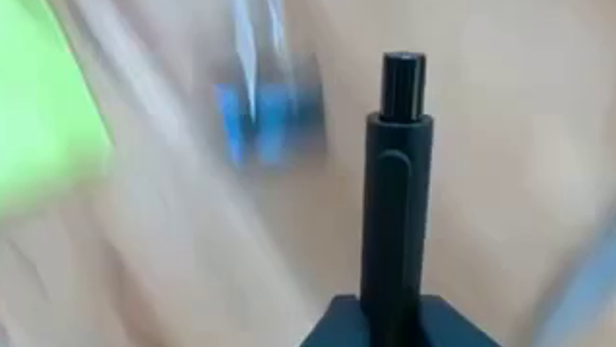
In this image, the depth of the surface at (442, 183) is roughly 20.6 centimetres.
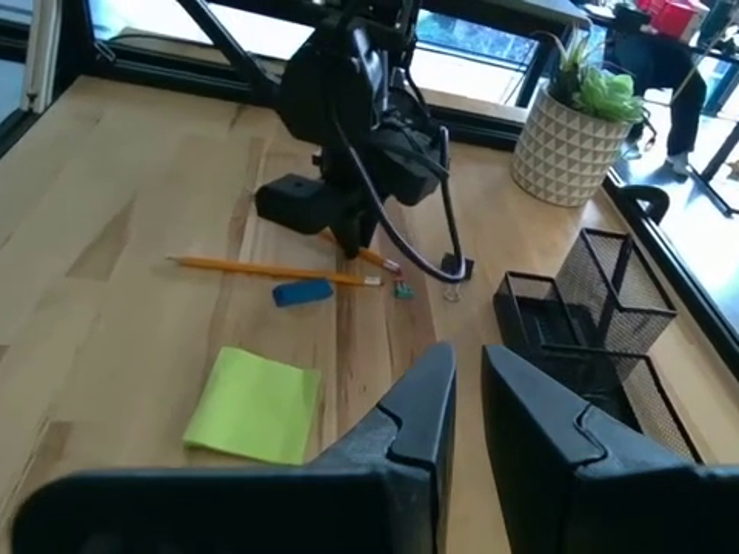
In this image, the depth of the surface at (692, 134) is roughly 288.3 centimetres.
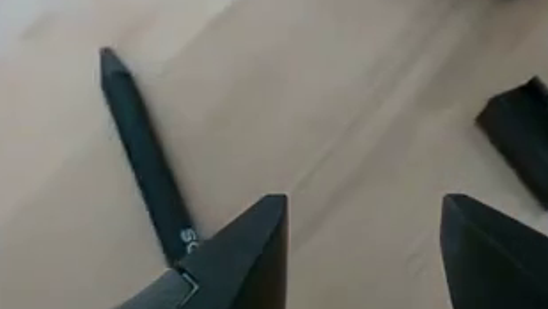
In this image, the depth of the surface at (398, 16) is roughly 18.3 centimetres.
